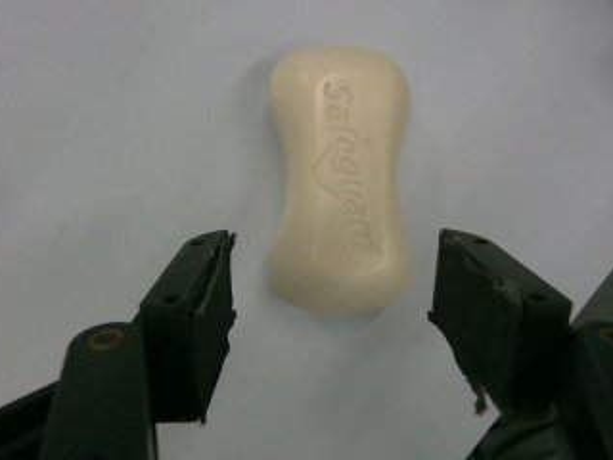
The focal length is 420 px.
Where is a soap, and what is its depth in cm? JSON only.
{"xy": [340, 177], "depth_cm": 13.8}
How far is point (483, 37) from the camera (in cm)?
18.3
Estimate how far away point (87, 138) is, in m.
0.153
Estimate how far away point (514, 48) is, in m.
0.185
